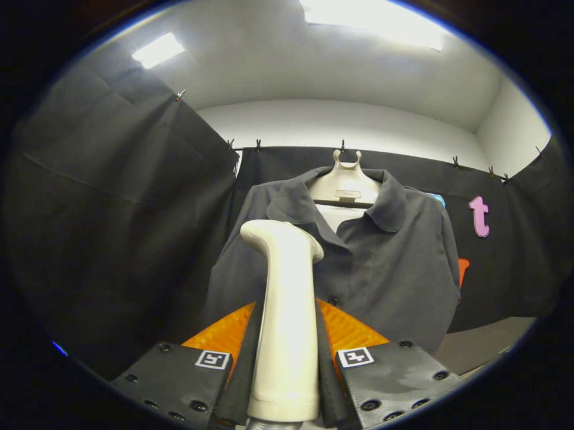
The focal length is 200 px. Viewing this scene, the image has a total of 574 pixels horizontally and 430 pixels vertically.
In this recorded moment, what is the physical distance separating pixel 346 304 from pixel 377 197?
8.53 inches

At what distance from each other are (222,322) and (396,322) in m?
0.27

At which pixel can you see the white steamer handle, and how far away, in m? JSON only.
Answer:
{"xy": [286, 310], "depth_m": 0.099}

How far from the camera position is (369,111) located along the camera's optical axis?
179.6 cm

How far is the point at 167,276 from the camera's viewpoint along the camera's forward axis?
682 millimetres

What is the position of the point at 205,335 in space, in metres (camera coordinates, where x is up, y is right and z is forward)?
(-0.076, -0.046, 0.082)

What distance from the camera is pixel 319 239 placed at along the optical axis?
0.31m

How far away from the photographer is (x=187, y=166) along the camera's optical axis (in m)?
0.88

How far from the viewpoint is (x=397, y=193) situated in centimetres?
31.7

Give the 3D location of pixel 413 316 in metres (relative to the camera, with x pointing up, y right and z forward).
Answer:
(-0.181, 0.200, 0.220)

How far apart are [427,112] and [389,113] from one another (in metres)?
0.61

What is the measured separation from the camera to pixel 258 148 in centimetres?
144.7

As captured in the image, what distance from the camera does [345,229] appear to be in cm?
31.5

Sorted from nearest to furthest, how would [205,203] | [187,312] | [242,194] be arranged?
[187,312]
[205,203]
[242,194]

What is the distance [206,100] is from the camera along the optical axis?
2.23 meters

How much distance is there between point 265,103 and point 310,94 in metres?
0.58

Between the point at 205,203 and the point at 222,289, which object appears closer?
the point at 222,289

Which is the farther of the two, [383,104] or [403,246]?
[383,104]
